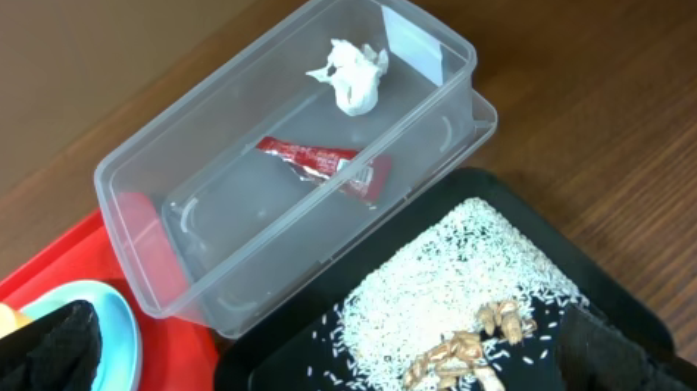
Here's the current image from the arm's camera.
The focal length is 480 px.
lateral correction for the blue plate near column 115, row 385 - 7.2in to the left
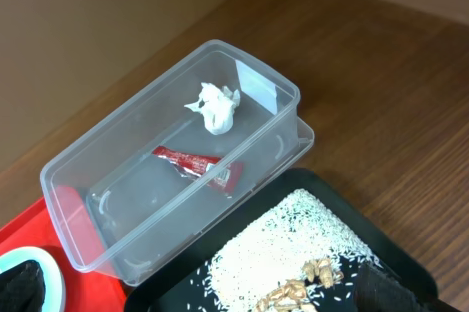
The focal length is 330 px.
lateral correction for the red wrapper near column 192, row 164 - 0.4in to the left
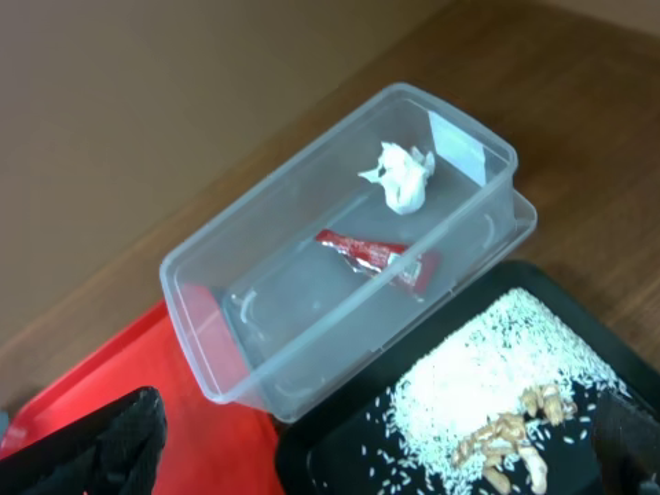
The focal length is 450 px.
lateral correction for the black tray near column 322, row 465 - 1.9in to the left
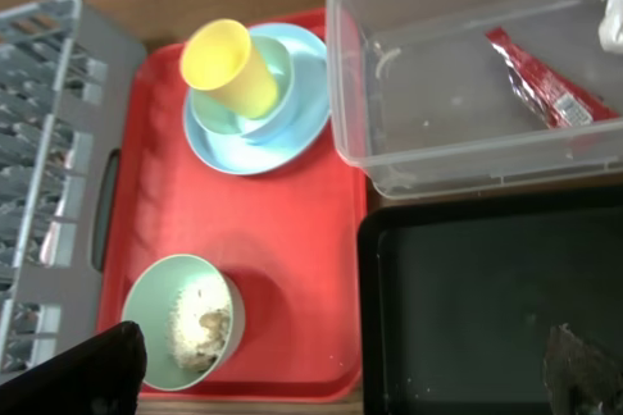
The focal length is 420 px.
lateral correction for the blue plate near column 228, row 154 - 5.1in to the left
